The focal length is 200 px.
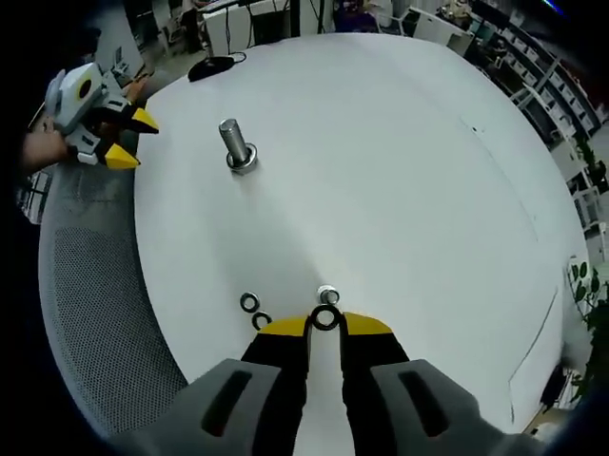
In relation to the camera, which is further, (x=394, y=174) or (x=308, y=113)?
(x=308, y=113)

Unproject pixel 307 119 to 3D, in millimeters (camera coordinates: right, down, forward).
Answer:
(-11, -148, 248)

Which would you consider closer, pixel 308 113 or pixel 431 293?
pixel 431 293

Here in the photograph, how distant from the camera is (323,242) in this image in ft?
0.64

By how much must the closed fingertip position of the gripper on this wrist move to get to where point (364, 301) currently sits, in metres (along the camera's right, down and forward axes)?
(0.035, 0.016, 0.050)

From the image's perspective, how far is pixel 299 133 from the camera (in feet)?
0.79

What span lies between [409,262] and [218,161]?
254 millimetres

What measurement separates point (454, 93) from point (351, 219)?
17.30 inches

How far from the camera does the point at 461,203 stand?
21.5cm

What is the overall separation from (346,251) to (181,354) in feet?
0.72

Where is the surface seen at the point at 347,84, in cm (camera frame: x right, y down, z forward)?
(5.6, -24.9, 28.4)

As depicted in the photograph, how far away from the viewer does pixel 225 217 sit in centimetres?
20.1

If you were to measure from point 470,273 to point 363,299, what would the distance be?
14.3 cm

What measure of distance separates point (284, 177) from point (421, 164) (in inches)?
6.95

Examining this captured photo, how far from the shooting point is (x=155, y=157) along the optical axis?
23.1 cm

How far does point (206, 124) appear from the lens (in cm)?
24.8

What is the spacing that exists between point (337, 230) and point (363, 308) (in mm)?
81

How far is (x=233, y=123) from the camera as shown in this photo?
15.8 cm

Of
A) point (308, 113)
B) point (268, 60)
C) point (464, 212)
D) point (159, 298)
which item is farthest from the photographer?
point (268, 60)

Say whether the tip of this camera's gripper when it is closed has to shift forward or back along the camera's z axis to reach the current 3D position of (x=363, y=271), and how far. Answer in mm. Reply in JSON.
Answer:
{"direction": "forward", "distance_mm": 59}

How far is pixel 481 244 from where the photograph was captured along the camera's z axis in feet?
0.65

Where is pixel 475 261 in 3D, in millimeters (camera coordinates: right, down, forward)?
(200, 44, 191)

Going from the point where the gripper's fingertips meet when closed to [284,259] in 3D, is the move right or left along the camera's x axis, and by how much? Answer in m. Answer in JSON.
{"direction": "left", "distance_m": 0.041}

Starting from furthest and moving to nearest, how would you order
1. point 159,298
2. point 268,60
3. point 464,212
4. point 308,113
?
point 268,60, point 308,113, point 464,212, point 159,298

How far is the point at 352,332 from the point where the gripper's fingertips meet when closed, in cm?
4.3

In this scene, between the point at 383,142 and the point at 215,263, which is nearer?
the point at 215,263

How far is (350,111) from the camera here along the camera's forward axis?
0.843ft
